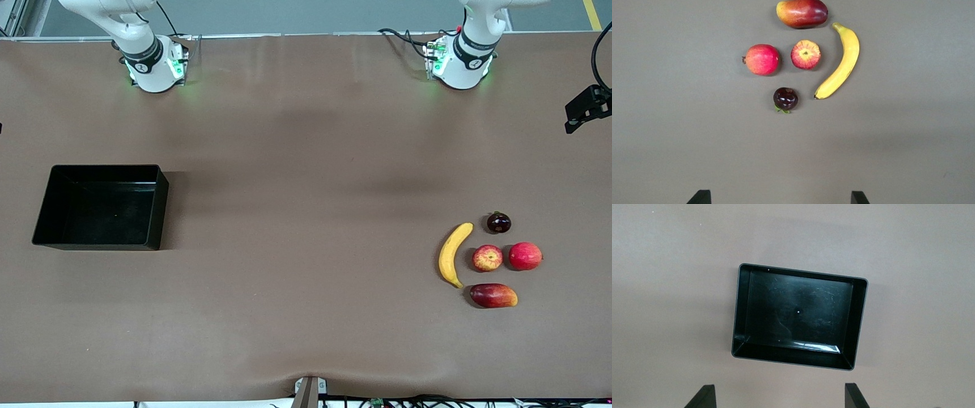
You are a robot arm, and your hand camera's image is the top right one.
sideways + vertical offset from gripper axis to the apple located at (806, 54)
Right by 1.3 inches, up by 6.5 inches
remaining fingertip advance to the apple located at (806, 54)?
About 15.6 inches
